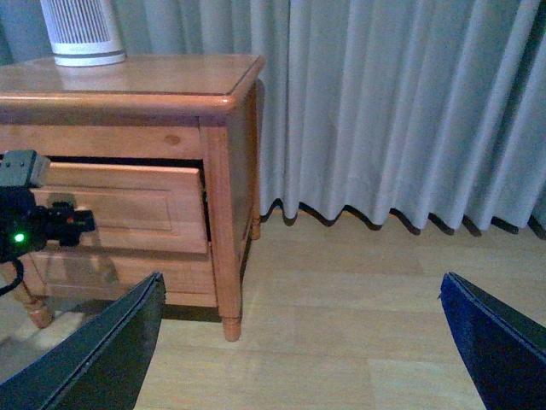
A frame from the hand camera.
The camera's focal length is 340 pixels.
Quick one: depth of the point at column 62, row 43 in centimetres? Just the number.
61.9
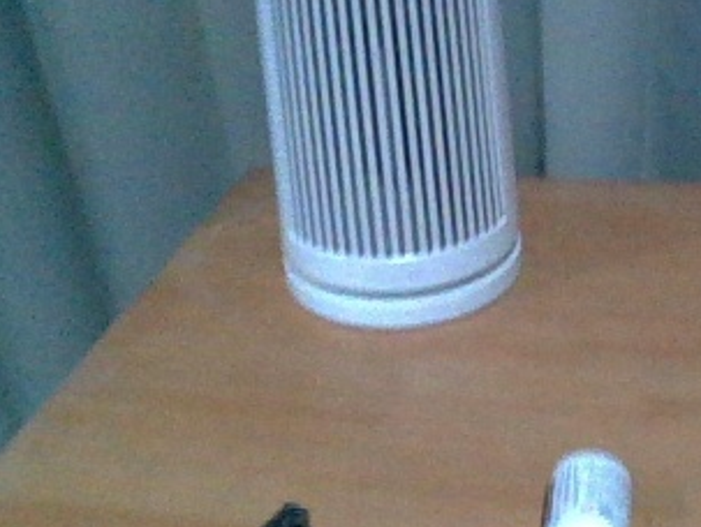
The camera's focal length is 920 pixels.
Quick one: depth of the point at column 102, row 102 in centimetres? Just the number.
74.7
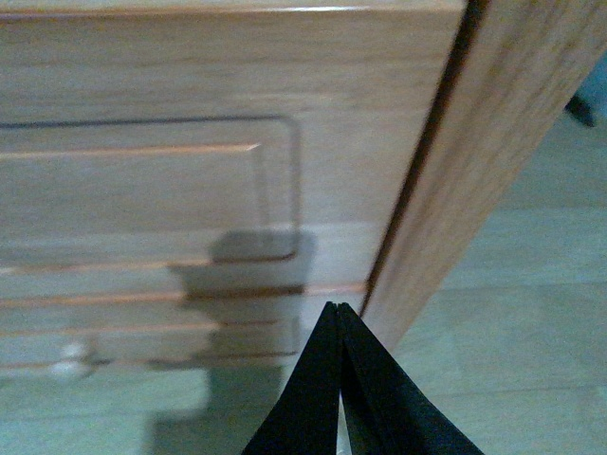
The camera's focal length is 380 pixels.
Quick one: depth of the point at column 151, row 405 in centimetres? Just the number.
45.2
